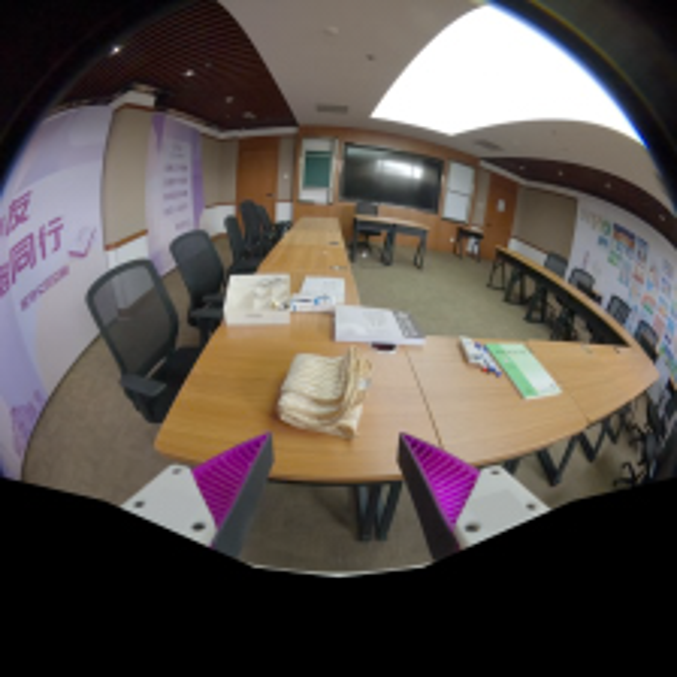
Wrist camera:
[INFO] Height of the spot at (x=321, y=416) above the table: 3.2 cm
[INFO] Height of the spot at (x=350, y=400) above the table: 6.8 cm
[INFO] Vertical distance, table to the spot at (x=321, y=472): 0.0 cm
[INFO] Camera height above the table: 43.0 cm
